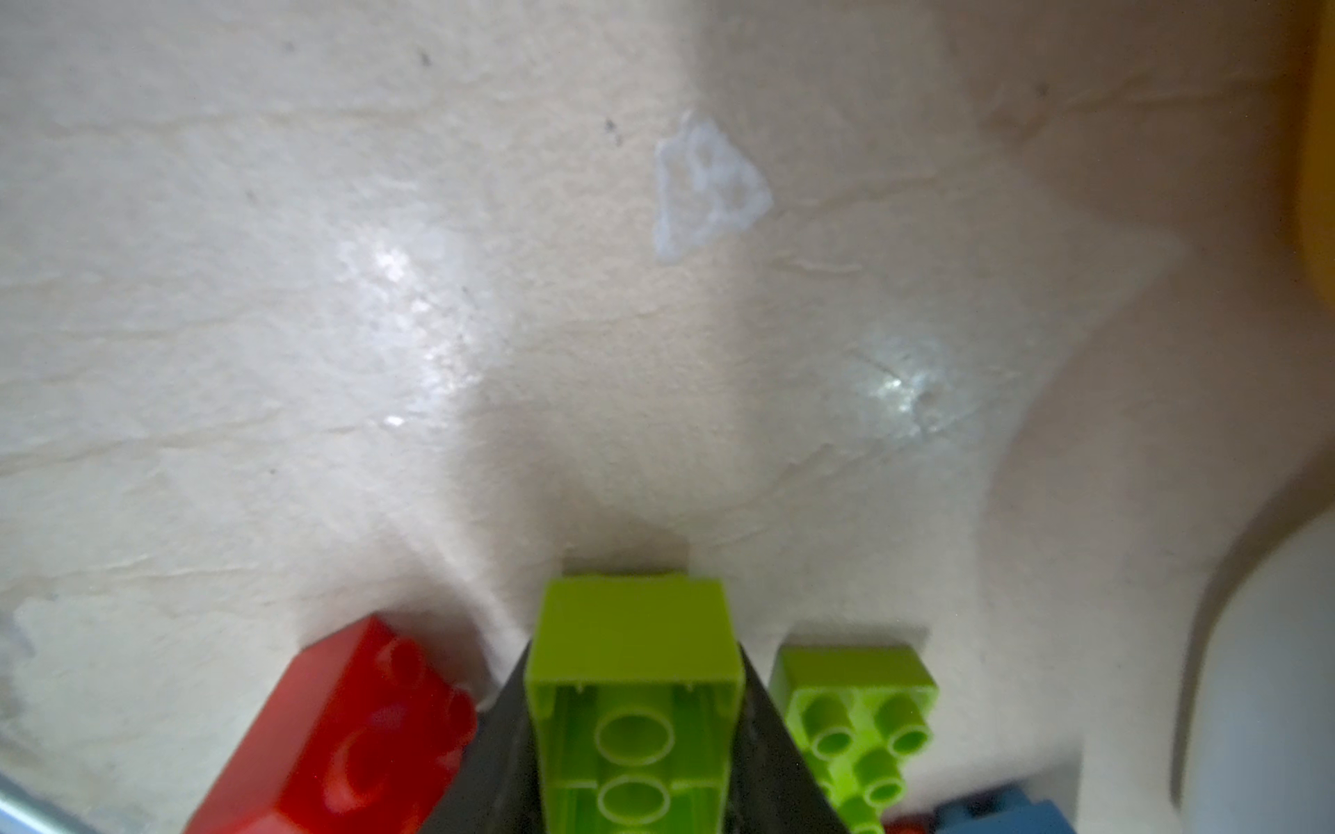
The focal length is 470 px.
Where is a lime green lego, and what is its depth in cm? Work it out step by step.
Location: (633, 675)
Endpoints: (528, 704), (740, 704)
Size in pixels = 740 − 528 = 212 px
Actual size ≈ 3.2 cm
Depth = focal length × actual size ÷ size in pixels = 470 × 3.2 ÷ 212 = 7.1 cm
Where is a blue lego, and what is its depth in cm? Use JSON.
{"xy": [1012, 806], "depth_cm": 12.6}
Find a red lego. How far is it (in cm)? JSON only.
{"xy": [350, 754], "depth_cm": 7.0}
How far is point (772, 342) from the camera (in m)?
0.074
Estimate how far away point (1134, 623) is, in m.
0.107
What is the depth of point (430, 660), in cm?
9.5
